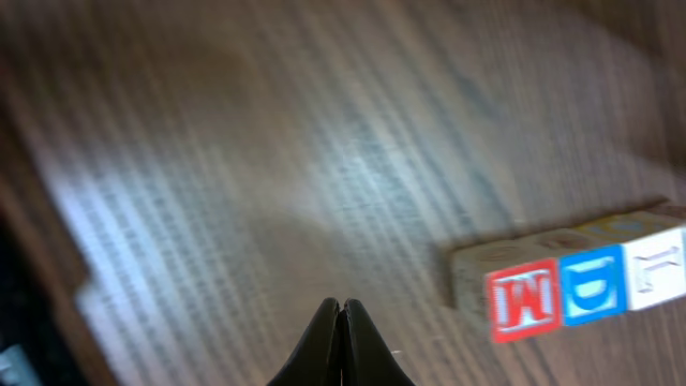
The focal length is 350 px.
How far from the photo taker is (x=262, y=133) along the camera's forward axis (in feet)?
0.471

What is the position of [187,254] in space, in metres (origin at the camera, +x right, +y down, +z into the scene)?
(-0.064, 0.026, 0.145)

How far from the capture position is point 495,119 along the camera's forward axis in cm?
15.7

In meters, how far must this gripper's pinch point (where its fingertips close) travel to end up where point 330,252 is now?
0.059

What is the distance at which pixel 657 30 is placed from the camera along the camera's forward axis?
0.163 meters

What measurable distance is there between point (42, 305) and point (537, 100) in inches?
9.00

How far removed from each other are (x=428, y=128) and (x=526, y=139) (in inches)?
1.90

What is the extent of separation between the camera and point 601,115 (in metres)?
0.164

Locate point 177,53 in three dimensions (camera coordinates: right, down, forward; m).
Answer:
(-0.064, -0.054, 0.136)

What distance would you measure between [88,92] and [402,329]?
16.5 cm

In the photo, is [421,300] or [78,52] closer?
[78,52]

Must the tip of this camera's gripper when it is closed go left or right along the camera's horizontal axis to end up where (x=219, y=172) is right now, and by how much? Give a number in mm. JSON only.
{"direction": "left", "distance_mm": 49}

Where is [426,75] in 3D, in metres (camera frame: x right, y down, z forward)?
(0.037, -0.050, 0.150)

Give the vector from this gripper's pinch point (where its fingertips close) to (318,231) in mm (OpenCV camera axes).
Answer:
(-9, -18, 57)

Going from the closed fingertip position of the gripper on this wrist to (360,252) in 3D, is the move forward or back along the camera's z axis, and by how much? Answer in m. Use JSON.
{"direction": "forward", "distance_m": 0.060}

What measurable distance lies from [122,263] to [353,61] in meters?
0.127

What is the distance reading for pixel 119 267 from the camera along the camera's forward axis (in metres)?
0.142

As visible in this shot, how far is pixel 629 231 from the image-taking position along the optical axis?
0.149 m

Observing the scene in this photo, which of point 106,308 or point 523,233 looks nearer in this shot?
point 106,308

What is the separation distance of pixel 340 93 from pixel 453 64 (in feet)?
0.171

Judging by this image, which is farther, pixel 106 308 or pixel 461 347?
pixel 461 347

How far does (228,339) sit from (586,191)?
18.1 cm

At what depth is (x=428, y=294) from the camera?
0.531ft

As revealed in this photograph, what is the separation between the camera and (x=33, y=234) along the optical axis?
0.136 metres

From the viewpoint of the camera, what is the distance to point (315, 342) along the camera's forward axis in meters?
0.068
